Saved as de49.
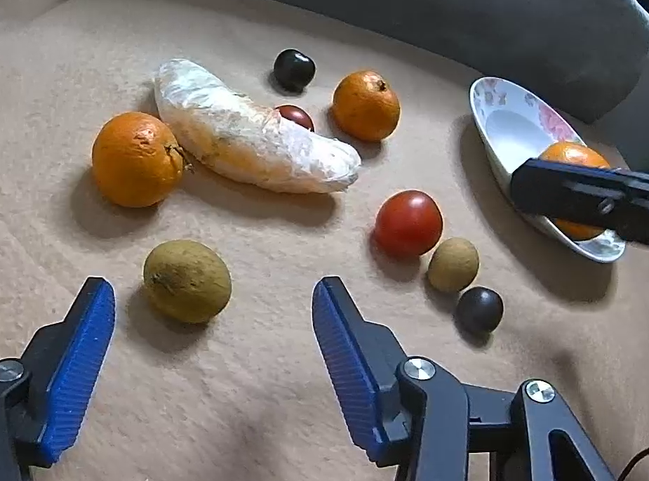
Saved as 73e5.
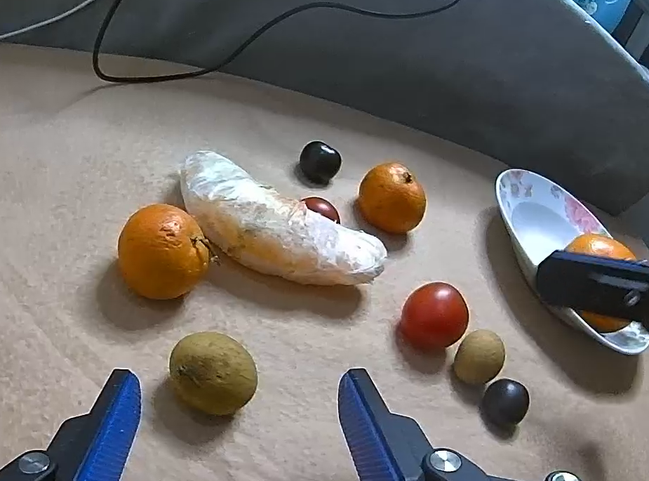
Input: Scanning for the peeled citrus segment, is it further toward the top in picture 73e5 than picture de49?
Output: No
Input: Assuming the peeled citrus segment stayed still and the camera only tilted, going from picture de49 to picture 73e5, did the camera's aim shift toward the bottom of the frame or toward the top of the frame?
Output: Toward the top of the frame
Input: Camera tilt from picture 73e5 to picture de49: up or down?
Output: Down
